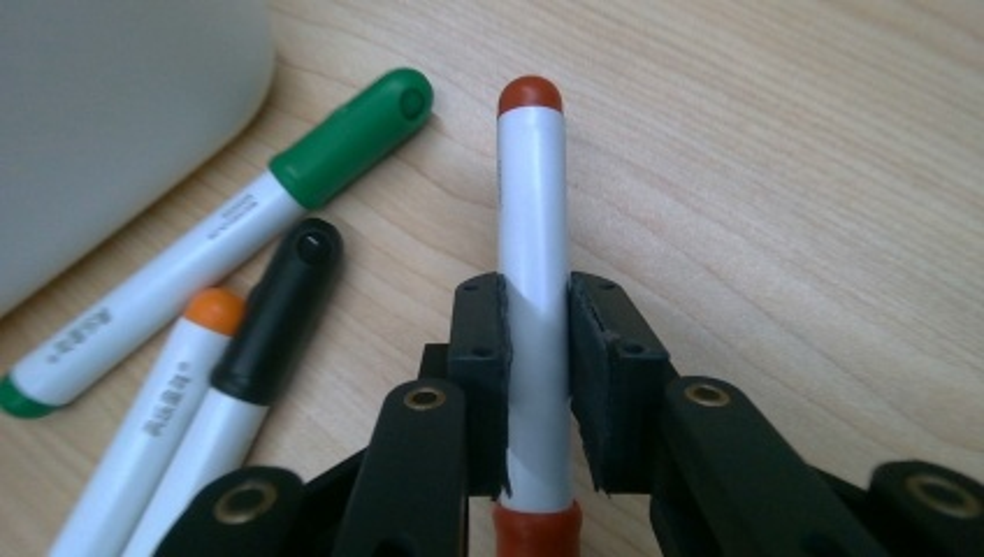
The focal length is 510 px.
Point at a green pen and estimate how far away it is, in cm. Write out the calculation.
Pixel: (374, 121)
Endpoints: (199, 223), (233, 267)
Size in the image = √((233 - 199)² + (267 - 223)²) = 56 px
Physical size ≈ 1.4 cm
Depth = focal length · physical size / size in the image = 510 · 1.4 / 56 = 12.8 cm
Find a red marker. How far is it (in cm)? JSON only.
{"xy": [537, 514], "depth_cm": 8.6}
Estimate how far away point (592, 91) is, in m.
0.142
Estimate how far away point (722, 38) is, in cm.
14.2
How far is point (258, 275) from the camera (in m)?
0.136
